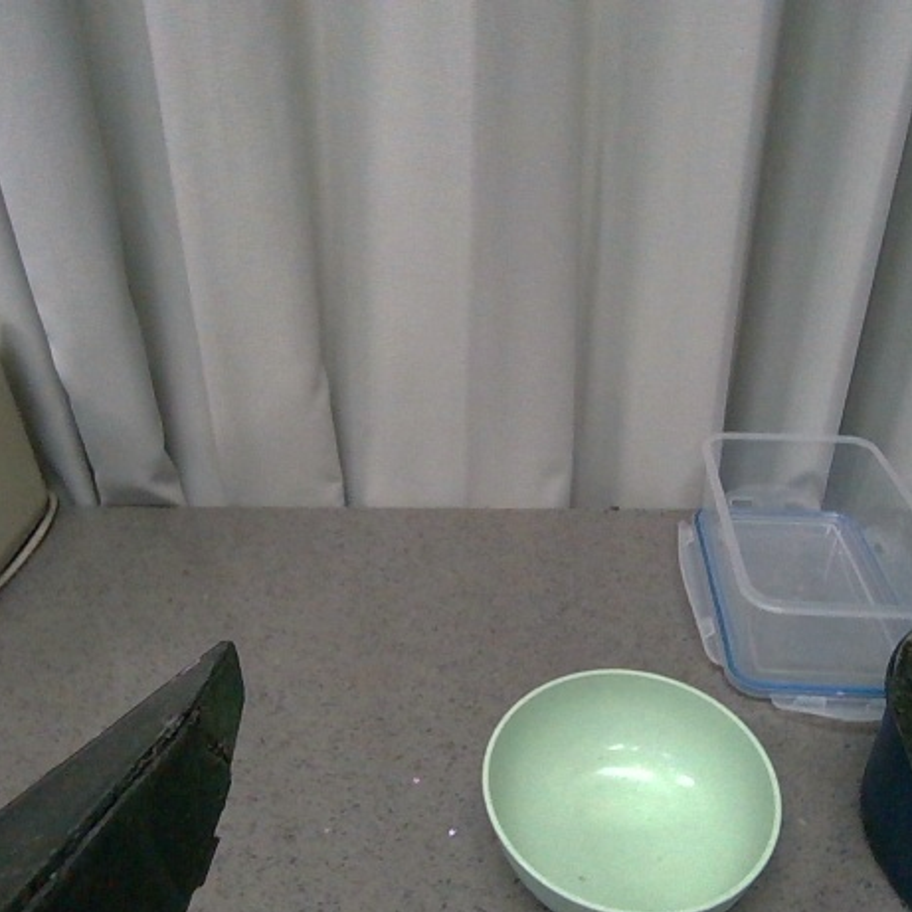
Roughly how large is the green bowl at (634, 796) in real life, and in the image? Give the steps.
Real size ≈ 13.4 cm
Edge pixels: (526, 696), (733, 903)
Apparent size = sqrt((733 - 526)^2 + (903 - 696)^2) = 293 px
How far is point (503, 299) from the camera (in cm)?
56.9
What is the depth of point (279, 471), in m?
0.644
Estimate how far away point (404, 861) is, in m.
0.383
